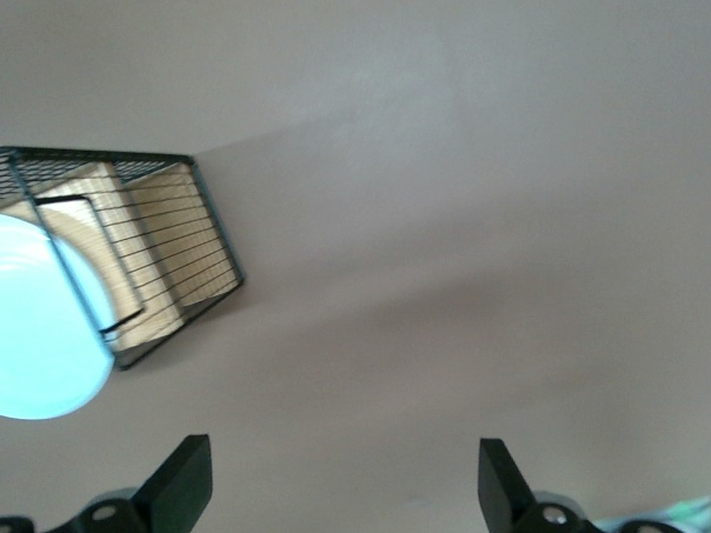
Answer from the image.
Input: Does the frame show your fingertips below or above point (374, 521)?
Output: above
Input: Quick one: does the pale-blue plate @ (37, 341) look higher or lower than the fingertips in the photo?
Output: higher
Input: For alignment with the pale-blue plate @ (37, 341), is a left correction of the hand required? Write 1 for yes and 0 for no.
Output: 1
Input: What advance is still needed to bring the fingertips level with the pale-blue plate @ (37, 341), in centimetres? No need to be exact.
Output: 23
